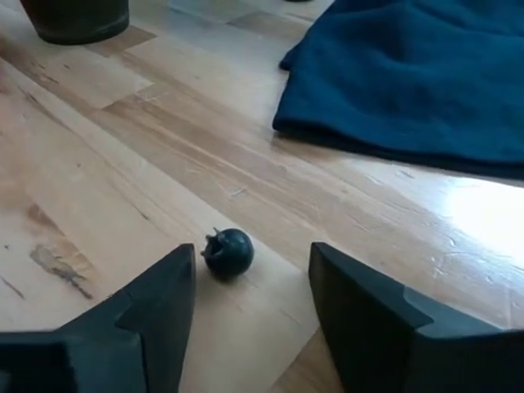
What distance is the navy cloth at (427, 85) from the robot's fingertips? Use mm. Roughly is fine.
133
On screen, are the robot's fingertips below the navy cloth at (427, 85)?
yes
